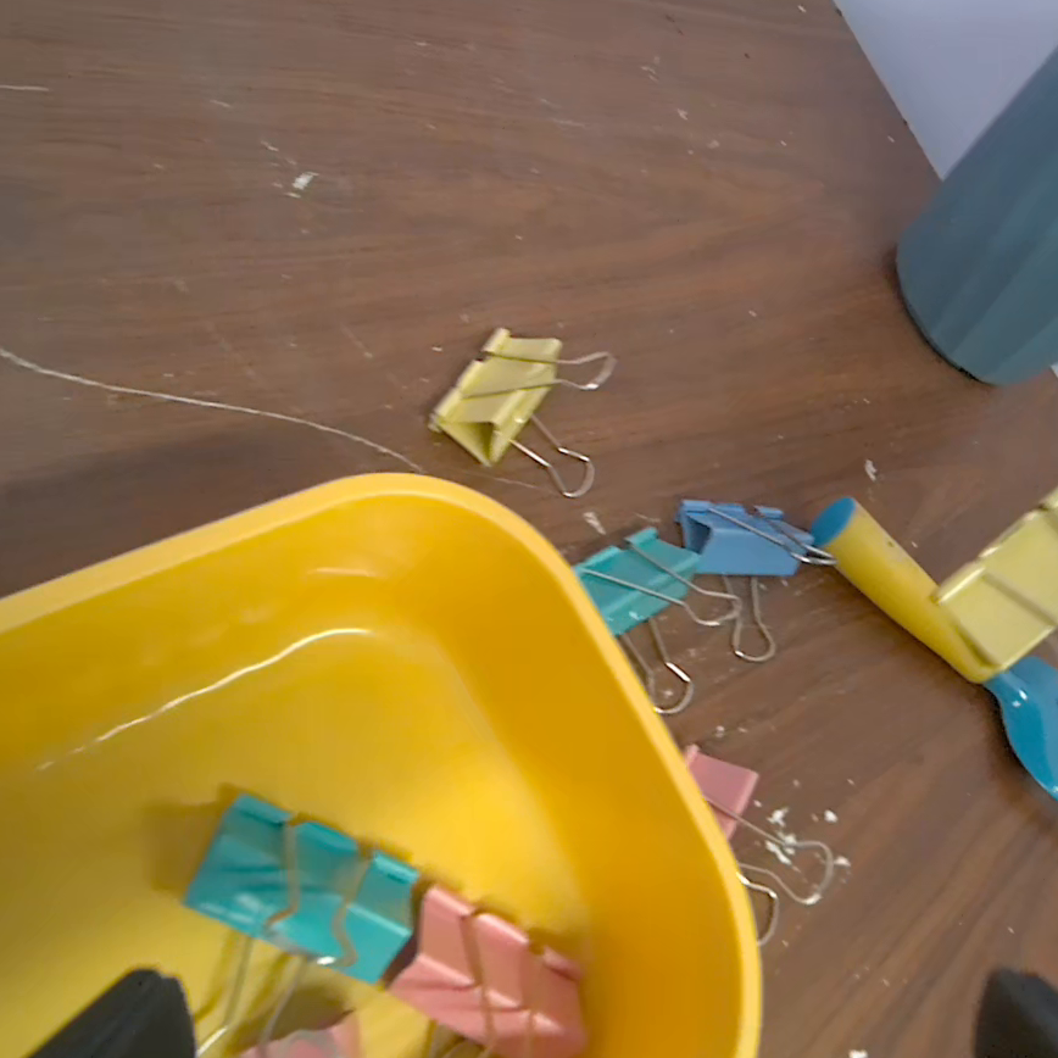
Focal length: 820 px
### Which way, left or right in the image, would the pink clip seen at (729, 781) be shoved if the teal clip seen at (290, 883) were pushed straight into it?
right

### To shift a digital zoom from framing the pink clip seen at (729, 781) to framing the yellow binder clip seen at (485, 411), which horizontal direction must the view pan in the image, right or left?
left

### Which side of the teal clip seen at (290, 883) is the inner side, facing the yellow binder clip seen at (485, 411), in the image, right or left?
right

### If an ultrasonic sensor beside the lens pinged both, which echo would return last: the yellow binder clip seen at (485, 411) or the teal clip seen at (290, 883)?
the yellow binder clip

